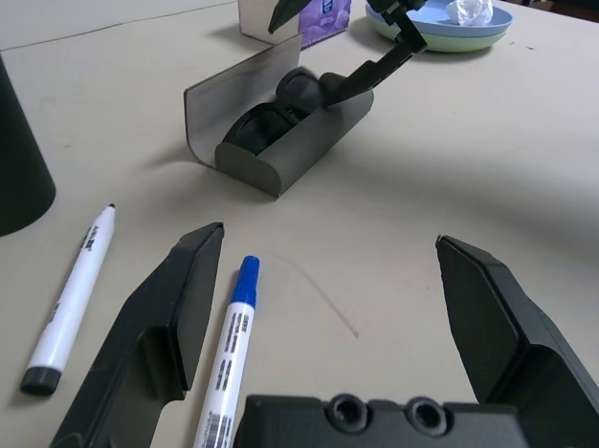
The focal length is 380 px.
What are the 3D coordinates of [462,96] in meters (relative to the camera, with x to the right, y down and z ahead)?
(0.177, -0.140, 0.408)

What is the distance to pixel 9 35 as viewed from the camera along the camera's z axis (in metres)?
0.439

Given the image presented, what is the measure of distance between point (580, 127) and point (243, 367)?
0.394 m

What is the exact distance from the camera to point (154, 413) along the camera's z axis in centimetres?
8.3

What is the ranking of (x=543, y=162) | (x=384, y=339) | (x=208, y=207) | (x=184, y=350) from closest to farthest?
(x=184, y=350) → (x=384, y=339) → (x=208, y=207) → (x=543, y=162)

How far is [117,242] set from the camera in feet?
0.776

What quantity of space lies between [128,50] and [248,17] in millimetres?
149

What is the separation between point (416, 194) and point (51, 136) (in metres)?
0.301

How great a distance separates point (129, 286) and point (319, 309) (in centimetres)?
10.9

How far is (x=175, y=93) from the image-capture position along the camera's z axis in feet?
1.233

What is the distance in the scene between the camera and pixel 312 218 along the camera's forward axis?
0.856ft

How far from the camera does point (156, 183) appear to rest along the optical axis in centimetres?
27.8

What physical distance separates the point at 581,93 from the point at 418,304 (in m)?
0.382

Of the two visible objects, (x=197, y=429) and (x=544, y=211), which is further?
(x=544, y=211)

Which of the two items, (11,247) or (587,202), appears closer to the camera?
(11,247)

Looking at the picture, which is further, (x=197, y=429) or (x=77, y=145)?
(x=77, y=145)

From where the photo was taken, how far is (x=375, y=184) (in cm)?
29.1

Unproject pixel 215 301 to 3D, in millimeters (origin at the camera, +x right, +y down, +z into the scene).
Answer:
(-47, 43, 211)

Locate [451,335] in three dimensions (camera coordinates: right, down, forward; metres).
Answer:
(0.082, 0.061, 0.204)

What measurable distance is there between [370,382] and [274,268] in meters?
0.084

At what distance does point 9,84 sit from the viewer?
20.7 cm

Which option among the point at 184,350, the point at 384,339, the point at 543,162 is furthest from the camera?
the point at 543,162

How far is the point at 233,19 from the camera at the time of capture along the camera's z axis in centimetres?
53.7
